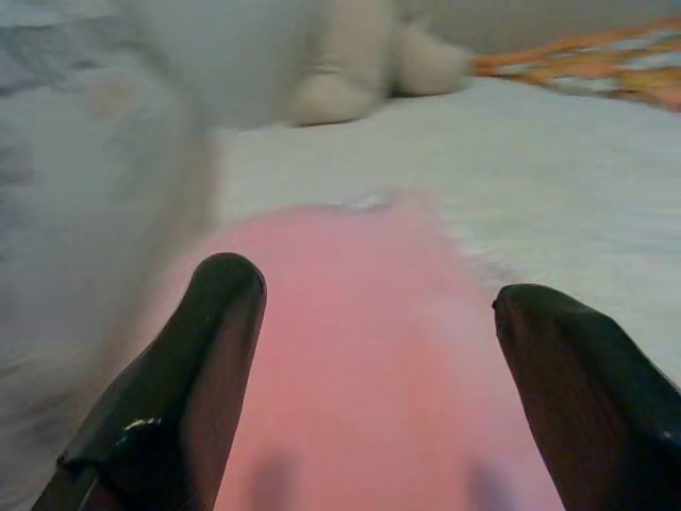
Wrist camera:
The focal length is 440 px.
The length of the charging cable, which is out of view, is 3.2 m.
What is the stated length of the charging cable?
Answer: The charging cable is 3.2 m long.
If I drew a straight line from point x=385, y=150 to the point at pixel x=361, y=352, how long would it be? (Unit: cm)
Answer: Around 73cm.
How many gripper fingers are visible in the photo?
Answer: Two gripper fingers
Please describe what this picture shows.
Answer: The picture shows a blurry view past a gripper of a pink item on a pale surface, with beige objects and an orange-and-white patterned item in the background.
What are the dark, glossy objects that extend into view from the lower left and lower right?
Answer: They are the fingers of the gripper.
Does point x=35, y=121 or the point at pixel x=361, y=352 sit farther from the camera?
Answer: Farther: point x=35, y=121
